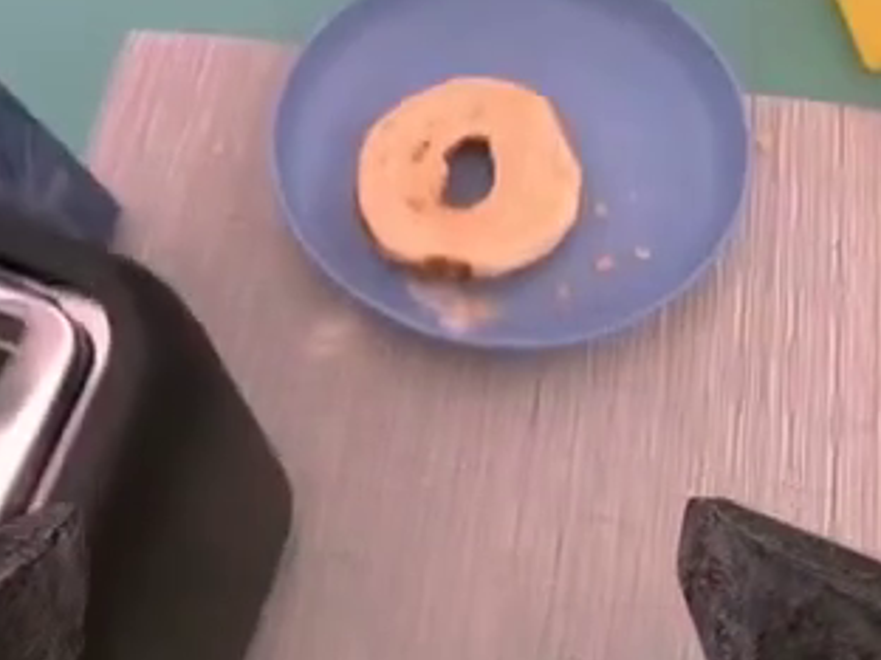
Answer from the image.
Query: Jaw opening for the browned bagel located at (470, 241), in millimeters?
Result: It measures about 93 millimeters.
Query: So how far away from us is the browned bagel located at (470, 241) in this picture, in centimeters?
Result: It's about 36.5 centimeters away.
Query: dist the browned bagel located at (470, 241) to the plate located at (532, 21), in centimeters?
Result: Roughly 12.6 centimeters in a straight line.
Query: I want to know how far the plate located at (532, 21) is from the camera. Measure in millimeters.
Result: 416 millimeters, roughly.
